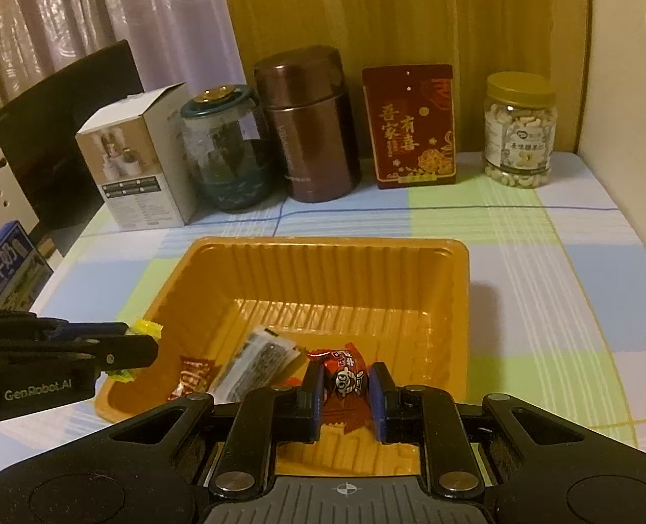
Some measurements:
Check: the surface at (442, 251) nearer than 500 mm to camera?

Yes

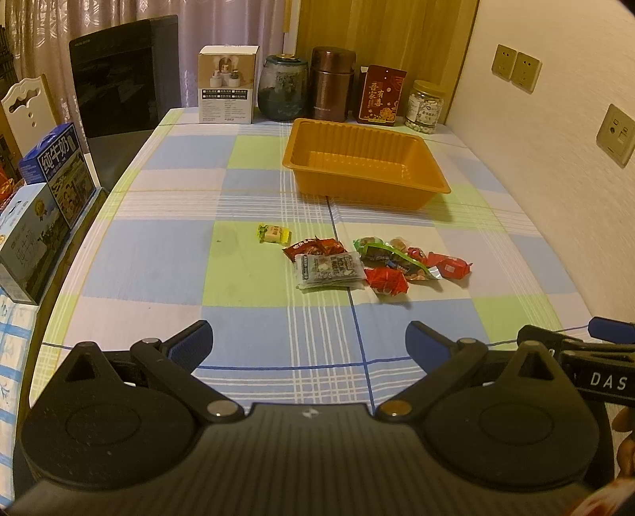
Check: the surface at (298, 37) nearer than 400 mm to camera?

No

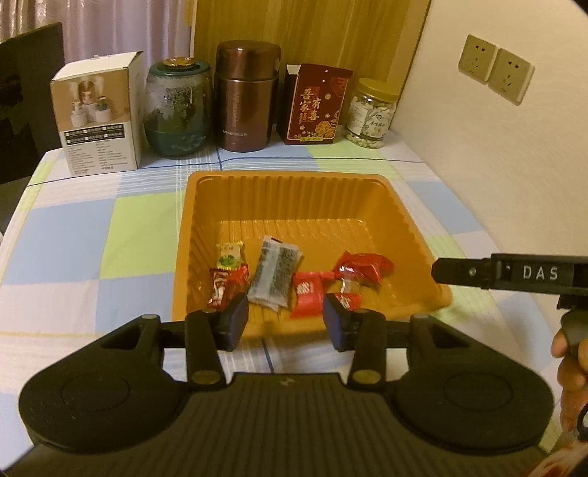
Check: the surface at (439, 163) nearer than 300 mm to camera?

No

